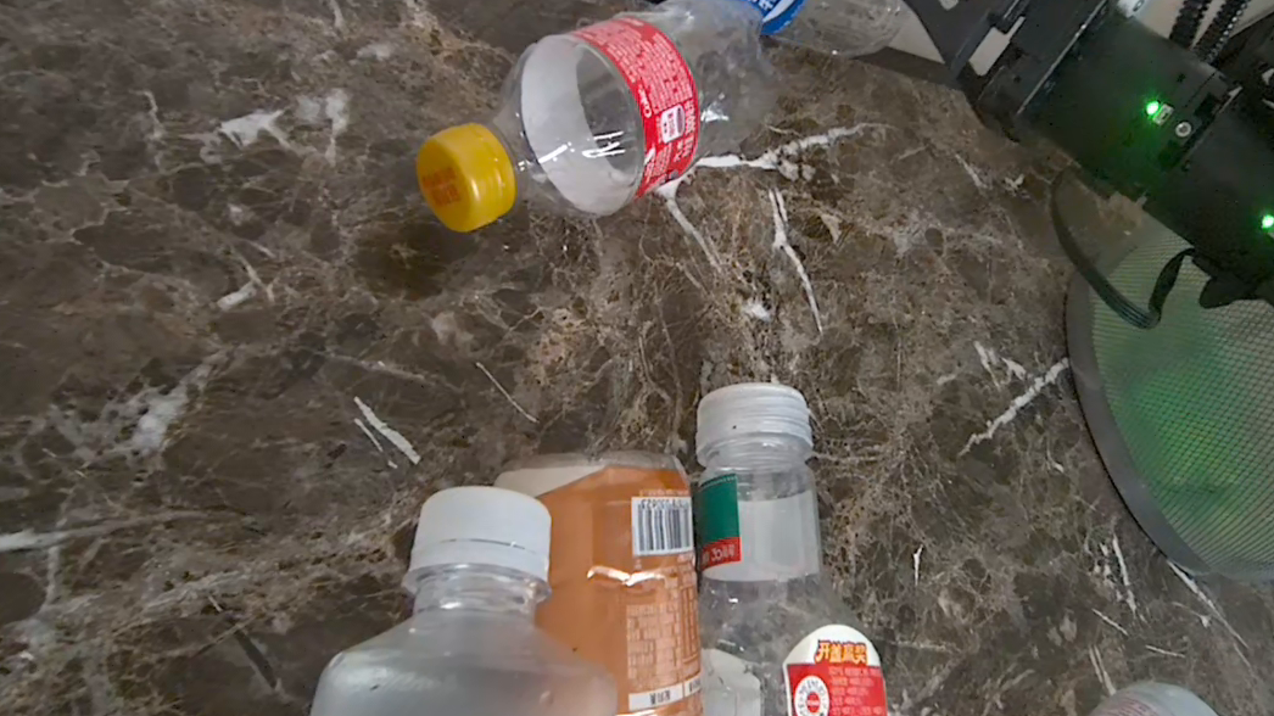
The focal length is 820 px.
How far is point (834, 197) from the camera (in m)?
0.425
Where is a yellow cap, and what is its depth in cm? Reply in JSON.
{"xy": [462, 163], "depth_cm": 24.8}
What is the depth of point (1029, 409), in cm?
45.9
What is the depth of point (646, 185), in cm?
29.5
